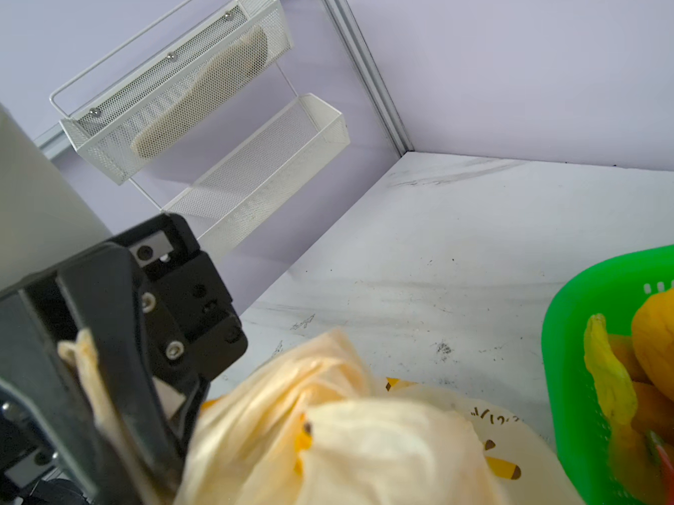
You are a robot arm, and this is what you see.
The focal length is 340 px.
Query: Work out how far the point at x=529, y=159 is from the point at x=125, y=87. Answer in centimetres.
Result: 65 cm
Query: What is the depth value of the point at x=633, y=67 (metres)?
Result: 0.34 m
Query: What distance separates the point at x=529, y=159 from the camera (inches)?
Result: 21 in
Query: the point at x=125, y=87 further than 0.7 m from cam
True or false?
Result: false
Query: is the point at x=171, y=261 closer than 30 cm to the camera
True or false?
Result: true
